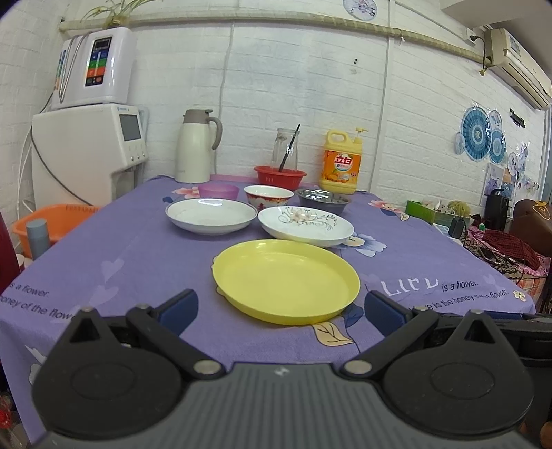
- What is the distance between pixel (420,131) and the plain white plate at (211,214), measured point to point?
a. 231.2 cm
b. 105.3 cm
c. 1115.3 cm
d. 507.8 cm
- b
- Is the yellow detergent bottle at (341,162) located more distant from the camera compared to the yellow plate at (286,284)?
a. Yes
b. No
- a
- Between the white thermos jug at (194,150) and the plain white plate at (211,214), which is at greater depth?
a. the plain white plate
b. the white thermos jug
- b
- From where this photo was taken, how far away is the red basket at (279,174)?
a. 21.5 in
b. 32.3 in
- b
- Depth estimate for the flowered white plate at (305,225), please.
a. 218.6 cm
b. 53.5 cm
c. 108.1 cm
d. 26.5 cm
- b
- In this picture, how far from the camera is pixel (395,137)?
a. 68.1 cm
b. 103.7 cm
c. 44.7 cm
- b
